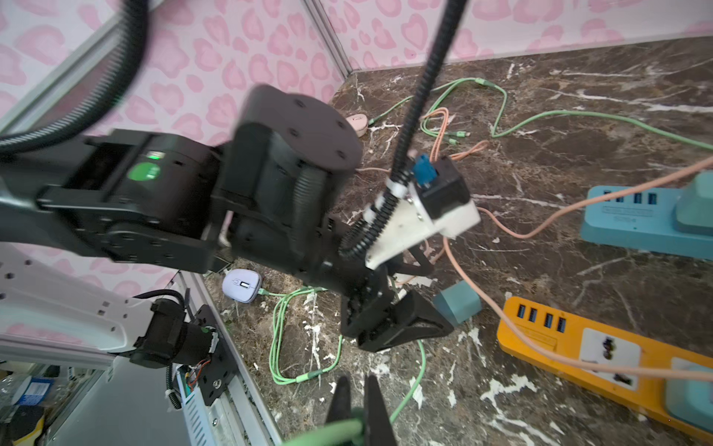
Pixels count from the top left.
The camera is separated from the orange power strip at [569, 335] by two hundred twenty-two millimetres.
